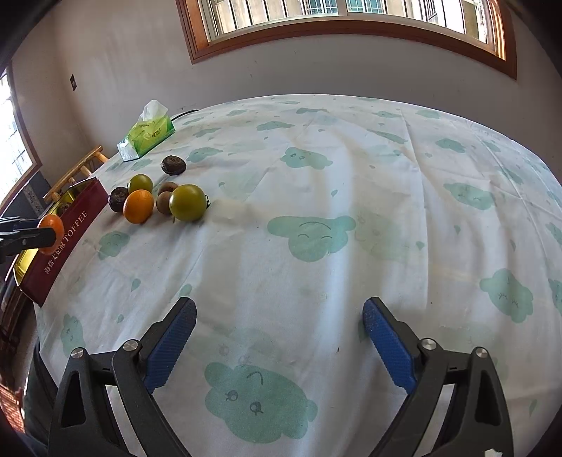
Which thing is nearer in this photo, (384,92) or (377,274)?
(377,274)

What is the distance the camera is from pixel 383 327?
86 millimetres

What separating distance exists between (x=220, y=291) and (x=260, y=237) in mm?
53

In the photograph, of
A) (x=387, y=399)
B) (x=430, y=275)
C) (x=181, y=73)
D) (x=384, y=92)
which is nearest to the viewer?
(x=387, y=399)

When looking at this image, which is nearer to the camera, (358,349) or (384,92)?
(358,349)

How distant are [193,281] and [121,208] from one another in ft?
0.623

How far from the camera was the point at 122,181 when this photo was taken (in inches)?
12.99

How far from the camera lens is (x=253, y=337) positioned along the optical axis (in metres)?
0.116

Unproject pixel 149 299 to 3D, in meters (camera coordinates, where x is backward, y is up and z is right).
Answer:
(-0.143, -0.047, -0.102)

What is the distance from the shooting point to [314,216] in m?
0.174

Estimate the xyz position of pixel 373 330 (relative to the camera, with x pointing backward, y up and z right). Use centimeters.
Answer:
(-9.6, -4.6, 4.7)

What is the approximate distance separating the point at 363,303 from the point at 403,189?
0.408 feet

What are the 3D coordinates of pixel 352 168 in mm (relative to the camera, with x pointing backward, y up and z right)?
(-211, 74, 77)

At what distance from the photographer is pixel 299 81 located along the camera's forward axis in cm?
73.7

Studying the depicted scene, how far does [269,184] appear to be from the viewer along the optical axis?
8.44 inches

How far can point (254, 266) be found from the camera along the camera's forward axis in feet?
0.492

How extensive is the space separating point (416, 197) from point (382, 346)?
147 mm

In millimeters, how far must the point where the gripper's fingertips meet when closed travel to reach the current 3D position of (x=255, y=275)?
27

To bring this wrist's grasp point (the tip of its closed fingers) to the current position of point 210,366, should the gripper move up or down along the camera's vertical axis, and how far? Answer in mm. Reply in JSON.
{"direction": "down", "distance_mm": 38}

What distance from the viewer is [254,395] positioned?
0.093 meters

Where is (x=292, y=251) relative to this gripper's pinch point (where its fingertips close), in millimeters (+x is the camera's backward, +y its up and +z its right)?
(-25, 28, 7)

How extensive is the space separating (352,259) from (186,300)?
0.106 metres

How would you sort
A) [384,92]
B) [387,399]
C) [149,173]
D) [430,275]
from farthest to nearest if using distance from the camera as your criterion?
[384,92], [149,173], [430,275], [387,399]

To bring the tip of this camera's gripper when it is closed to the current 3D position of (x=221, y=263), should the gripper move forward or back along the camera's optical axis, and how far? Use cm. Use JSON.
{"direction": "forward", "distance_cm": 2.7}

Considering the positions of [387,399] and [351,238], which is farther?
[351,238]

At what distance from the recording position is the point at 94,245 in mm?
208

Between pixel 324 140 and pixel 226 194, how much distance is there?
15.5cm
